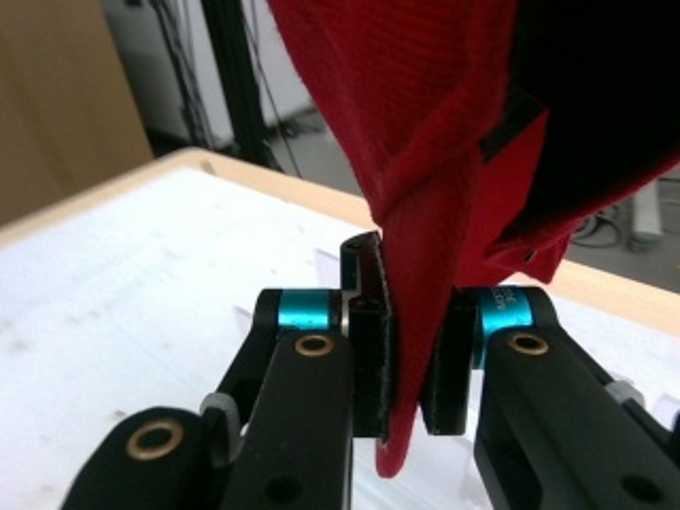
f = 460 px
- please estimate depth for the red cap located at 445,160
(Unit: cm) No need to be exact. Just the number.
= 7
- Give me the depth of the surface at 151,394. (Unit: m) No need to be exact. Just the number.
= 0.29
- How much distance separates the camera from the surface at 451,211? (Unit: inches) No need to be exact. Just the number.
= 3
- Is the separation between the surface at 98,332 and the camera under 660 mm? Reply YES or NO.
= YES
